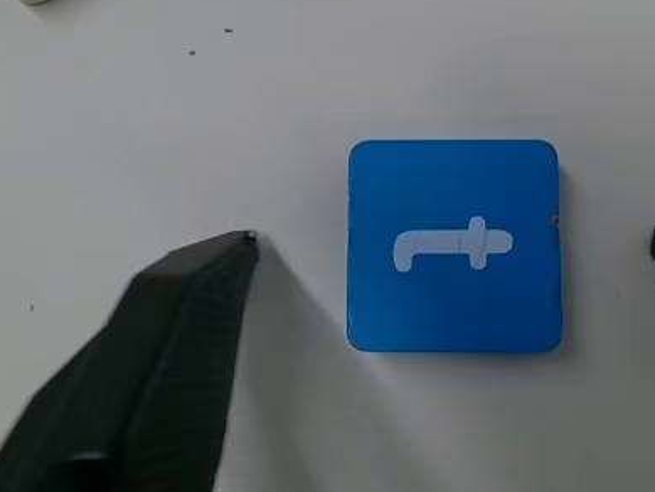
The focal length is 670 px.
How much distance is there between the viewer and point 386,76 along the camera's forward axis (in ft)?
0.396

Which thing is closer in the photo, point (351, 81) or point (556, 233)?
point (556, 233)

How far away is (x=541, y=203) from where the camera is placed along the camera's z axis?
0.328 ft

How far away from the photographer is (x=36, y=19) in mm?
128

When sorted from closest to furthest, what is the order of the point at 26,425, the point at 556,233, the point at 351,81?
1. the point at 26,425
2. the point at 556,233
3. the point at 351,81

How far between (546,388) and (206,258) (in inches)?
2.49

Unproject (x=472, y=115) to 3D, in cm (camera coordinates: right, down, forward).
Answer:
(2.7, -2.4, 11.9)

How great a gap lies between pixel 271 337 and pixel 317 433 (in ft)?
0.059

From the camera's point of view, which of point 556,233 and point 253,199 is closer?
point 556,233

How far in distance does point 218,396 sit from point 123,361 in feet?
0.067

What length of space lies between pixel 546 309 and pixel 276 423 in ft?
0.163

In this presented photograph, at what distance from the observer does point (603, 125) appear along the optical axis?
0.379 feet

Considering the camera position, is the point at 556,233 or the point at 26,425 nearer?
the point at 26,425

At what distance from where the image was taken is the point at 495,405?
114mm

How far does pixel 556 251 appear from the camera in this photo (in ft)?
0.329

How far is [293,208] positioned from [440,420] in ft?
0.147

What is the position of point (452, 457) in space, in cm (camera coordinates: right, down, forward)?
(2.1, 3.6, 11.4)

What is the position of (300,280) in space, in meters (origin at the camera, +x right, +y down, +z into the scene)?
(-0.005, 0.006, 0.119)

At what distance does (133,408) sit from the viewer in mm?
63

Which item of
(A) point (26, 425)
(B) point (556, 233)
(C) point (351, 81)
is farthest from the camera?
(C) point (351, 81)

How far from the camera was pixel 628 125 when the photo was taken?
0.115 m

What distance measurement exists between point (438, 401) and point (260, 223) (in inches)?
1.74

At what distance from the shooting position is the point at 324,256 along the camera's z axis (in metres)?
0.119
